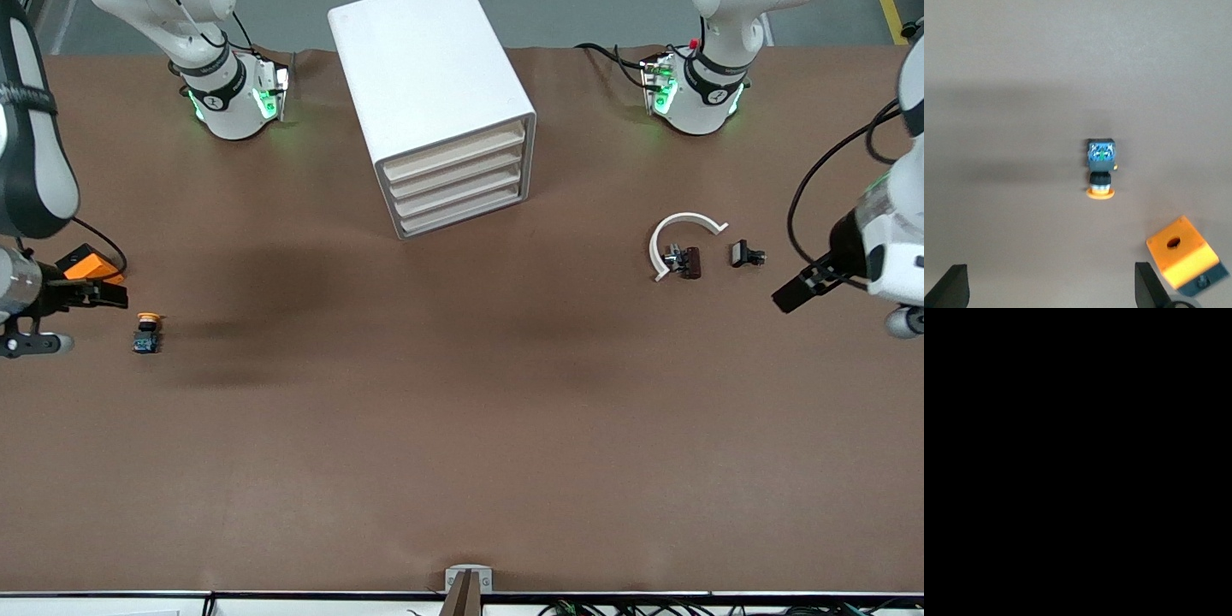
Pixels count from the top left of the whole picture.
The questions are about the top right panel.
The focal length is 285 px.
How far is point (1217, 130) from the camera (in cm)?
38.2
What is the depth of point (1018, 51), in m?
0.343
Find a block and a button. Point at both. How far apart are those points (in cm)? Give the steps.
Block: at (1182, 252), depth ≈ 37.3 cm
Button: at (1101, 167), depth ≈ 37.2 cm
Offset in the image plane ≈ 15.5 cm
Depth offset = 37.3 − 37.2 = 0.1 cm
Straight-line distance = √(offset in the image plane² + depth offset²) = √(15.5² + 0.1²) = 15.5 cm
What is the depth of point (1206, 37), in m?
0.343
